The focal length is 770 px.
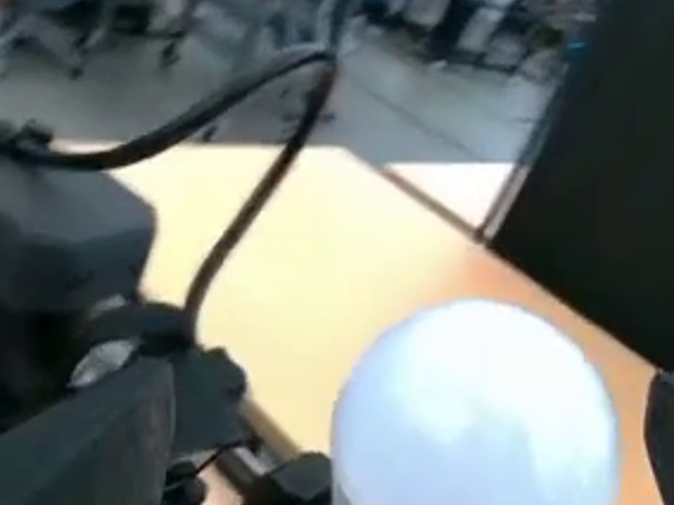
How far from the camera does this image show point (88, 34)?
383.5cm

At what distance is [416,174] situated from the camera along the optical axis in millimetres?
1841

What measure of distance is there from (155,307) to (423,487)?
143 millimetres

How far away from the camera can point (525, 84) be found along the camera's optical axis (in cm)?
648.3

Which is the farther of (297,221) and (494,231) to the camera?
(494,231)

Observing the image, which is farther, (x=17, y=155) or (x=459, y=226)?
(x=459, y=226)

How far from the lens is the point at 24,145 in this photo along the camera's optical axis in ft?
0.830

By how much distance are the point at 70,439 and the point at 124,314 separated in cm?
17.1

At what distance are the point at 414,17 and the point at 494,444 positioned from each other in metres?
6.703

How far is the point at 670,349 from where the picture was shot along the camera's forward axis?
126.1cm

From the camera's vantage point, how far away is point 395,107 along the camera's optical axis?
16.441 ft

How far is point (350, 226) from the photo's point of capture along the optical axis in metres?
1.249

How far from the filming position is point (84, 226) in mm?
235

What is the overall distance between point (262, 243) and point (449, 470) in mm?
947

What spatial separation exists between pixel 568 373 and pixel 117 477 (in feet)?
0.296

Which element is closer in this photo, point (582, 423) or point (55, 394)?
point (582, 423)

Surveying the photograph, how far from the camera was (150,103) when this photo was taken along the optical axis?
3.553 m

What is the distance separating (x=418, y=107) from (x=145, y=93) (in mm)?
2201

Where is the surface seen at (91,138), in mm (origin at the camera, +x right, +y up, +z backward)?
(-964, 446, -3018)

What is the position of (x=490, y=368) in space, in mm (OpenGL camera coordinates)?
(28, -21, -140)

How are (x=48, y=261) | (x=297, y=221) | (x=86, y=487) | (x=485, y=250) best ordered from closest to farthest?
(x=86, y=487), (x=48, y=261), (x=297, y=221), (x=485, y=250)

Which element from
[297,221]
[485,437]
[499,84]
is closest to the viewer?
[485,437]

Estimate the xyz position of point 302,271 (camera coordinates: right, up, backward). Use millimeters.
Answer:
(-47, -26, -1048)
